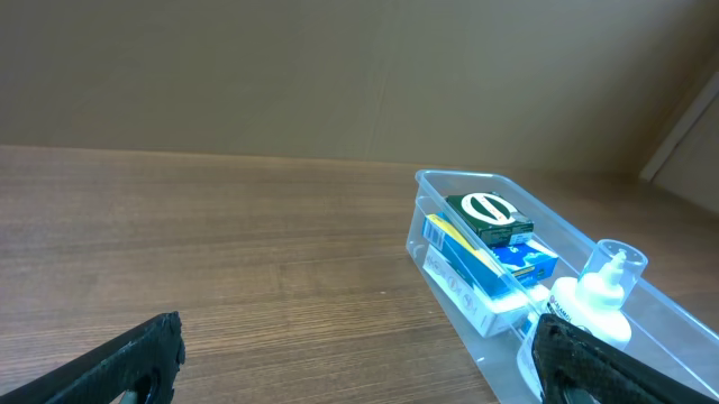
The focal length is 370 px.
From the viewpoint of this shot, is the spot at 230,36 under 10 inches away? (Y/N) N
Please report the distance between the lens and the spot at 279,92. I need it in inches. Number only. 21.9
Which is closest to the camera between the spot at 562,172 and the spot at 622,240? spot at 622,240
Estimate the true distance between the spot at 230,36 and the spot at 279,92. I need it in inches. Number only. 3.9
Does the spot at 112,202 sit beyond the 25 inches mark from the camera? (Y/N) N
